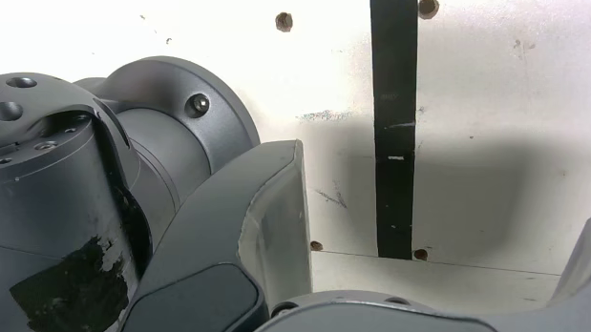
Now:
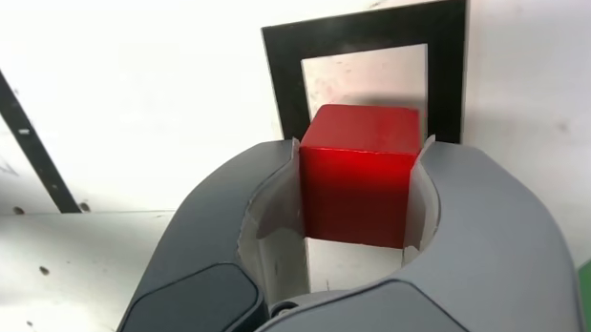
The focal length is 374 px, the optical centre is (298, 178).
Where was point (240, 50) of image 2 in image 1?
out of view
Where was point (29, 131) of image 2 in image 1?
[403, 158]
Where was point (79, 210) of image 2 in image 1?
[411, 257]
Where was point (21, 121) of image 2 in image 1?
[401, 146]
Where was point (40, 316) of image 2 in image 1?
out of view
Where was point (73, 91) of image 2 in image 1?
[517, 117]
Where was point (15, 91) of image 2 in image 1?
[420, 108]
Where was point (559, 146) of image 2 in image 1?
out of view
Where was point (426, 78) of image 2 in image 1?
out of view
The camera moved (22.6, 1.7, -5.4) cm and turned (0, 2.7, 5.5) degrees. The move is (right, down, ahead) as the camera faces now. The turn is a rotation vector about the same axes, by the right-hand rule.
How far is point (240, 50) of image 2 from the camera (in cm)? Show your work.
Same point in image 1: out of view, so can't triangulate
Depth by eye ≈ 19.5 cm
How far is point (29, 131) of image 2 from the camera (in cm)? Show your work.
Same point in image 1: (403, 158)
Lens distortion: small
Without the rotation = (403, 158) rotated by (0, -2.7, -5.5) degrees = (382, 149)
Disparity in x = 382 − 29 = 353 px
Pixels from centre = 382 − 298 = 84 px
Depth = (focal length × move right − pixels from centre × move ahead) / disparity = (374 × 22.6 − 84 × (-5.4)) / 353 = (8452.4 − (-453.6)) / 353 = 8906 / 353 = 25.2 cm
